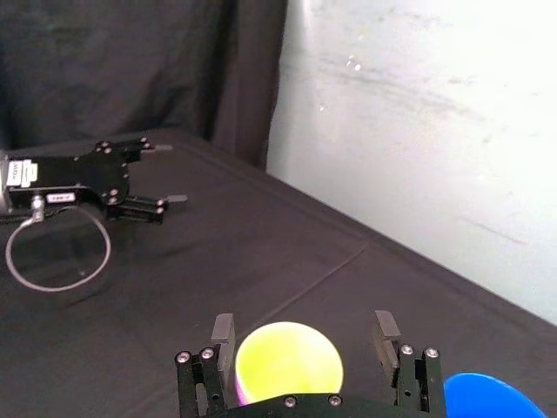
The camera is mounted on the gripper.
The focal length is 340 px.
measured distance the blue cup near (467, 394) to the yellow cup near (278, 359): 13.0 cm
